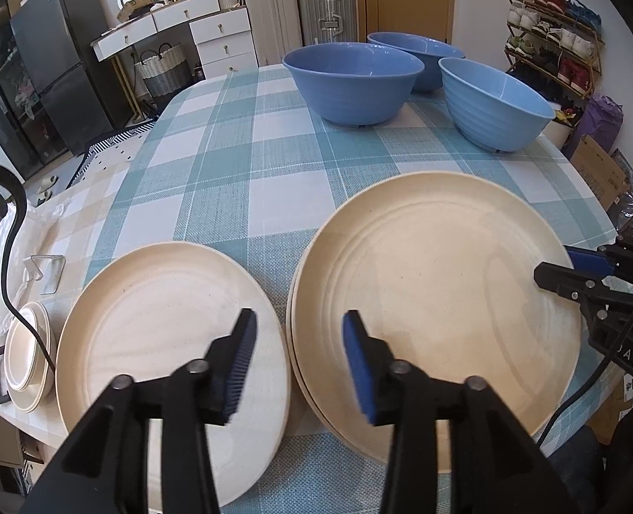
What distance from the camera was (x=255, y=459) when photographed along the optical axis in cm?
11.0

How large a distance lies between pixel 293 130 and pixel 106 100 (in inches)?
77.98

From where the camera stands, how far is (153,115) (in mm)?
1456

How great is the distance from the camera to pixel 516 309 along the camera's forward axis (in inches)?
5.75

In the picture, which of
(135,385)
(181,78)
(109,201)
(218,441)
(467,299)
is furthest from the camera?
(181,78)

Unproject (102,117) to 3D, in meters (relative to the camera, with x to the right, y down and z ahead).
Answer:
(-1.544, -1.006, 1.226)

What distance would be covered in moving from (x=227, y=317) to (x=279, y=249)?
0.224 ft

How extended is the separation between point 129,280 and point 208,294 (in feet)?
0.260

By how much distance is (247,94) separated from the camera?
39.2cm

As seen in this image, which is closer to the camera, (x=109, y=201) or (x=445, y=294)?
(x=445, y=294)

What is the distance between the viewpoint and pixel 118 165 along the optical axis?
0.481 metres

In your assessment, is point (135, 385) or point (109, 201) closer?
point (135, 385)

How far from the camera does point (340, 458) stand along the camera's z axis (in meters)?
0.120

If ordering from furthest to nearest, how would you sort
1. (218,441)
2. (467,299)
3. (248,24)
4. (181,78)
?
(181,78)
(248,24)
(467,299)
(218,441)

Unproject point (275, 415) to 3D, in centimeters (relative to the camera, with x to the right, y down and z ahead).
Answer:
(-2.1, 8.7, 12.3)

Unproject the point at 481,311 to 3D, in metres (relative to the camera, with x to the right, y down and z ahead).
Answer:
(0.111, 0.037, 0.149)

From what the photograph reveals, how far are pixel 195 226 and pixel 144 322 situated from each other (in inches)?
4.03

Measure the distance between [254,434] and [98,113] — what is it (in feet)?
7.141

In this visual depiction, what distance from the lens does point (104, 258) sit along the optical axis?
0.216 m

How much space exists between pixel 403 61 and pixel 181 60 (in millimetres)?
1823

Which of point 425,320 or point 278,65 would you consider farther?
point 278,65

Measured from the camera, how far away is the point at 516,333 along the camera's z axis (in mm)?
137

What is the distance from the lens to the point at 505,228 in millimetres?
172
